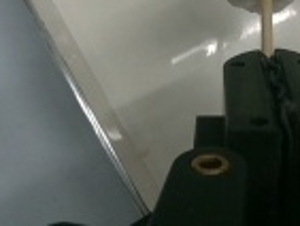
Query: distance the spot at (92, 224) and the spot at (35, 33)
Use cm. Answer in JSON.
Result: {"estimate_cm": 6.0}
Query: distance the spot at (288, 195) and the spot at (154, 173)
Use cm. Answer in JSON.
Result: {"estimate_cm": 5.5}
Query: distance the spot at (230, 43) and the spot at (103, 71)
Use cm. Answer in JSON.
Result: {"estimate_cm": 4.1}
